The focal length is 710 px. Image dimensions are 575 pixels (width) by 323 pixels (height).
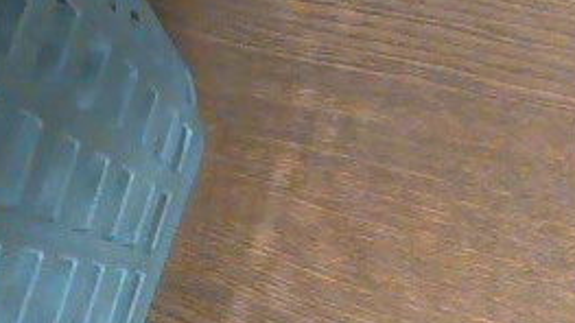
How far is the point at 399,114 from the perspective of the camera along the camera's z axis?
0.352 m

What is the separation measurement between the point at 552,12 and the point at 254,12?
0.153 m

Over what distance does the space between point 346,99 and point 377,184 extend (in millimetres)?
48

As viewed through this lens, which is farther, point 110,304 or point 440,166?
point 440,166

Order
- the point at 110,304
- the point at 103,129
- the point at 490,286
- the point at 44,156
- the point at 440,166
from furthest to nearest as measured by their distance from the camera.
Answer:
the point at 440,166 → the point at 490,286 → the point at 110,304 → the point at 103,129 → the point at 44,156

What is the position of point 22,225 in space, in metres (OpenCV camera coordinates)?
(-0.078, 0.019, 0.212)

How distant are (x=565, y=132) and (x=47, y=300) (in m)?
0.236

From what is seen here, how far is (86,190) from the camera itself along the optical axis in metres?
0.245

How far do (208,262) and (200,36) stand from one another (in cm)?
12.5

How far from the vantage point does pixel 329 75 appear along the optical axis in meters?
0.367

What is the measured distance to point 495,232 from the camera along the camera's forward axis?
32.3cm

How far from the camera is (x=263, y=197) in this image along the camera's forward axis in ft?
1.175

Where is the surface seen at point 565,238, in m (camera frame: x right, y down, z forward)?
(0.126, 0.035, 0.314)

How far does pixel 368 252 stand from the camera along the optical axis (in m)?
0.336

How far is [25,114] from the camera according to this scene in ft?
0.665

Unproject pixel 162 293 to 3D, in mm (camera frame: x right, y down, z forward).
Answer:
(-62, 67, 358)

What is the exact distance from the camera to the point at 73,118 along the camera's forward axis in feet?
0.748

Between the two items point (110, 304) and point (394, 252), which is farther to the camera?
point (394, 252)

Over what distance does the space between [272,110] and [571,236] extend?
0.159 meters

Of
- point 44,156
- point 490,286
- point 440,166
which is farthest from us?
point 440,166

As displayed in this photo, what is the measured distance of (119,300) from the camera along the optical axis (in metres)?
0.307

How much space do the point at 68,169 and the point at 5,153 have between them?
1.34 inches
